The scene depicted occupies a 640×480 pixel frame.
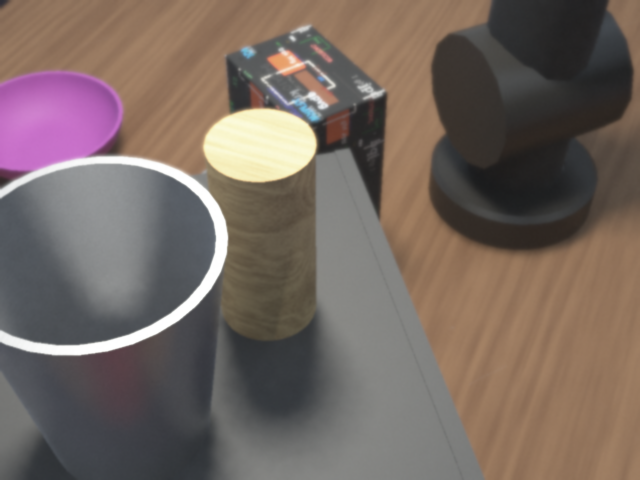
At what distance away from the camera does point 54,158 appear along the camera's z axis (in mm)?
818

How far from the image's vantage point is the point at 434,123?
0.857 metres

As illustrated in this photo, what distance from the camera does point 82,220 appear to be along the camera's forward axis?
1.119 feet

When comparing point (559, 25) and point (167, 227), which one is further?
point (559, 25)

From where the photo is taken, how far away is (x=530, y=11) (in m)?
0.629

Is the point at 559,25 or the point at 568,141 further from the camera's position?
the point at 568,141

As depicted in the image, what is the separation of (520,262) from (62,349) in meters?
0.517

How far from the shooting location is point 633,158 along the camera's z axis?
82.4 centimetres

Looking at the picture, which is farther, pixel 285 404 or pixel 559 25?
pixel 559 25

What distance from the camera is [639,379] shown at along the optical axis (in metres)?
0.667

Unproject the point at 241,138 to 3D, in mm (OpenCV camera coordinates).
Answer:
(-28, -36, 350)

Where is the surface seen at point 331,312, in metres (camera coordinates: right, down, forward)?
(0.005, 0.030, 0.406)

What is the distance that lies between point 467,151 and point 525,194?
6.0 centimetres

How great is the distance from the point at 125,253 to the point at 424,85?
0.584 meters

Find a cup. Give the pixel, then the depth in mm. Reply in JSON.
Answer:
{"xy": [105, 285], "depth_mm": 360}

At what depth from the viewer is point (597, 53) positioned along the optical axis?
2.217ft

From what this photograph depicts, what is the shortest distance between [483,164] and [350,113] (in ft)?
0.450

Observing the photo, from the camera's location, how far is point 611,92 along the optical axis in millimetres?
687
